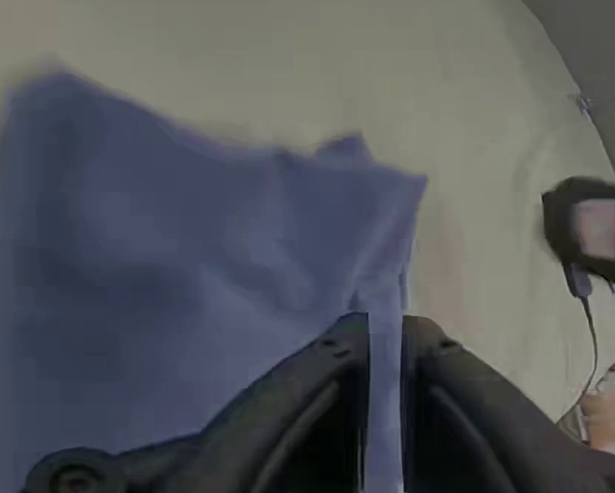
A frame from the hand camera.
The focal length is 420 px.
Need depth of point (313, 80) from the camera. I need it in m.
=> 0.279
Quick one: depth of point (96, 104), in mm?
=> 171
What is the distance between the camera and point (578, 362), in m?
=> 0.429
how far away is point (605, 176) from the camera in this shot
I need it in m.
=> 0.696
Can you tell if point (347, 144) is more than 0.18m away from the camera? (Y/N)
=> Y
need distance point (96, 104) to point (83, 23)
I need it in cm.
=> 5.2
